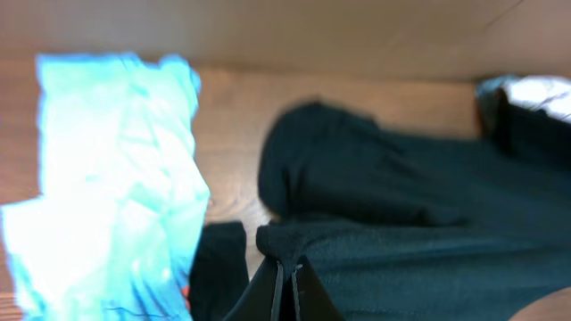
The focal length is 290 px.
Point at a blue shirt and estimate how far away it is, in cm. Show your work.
Position in the image: (106, 178)
Edges: (40, 187), (207, 187)
Apparent span = 207 - 40 = 167 px
True span: about 24.7 cm
Depth = focal length * true span / apparent span = 290 * 24.7 / 167 = 42.9 cm
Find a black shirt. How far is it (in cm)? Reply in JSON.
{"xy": [402, 205], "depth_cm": 45.1}
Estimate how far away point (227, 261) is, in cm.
44.6
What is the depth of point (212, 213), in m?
0.48
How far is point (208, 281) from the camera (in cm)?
43.0
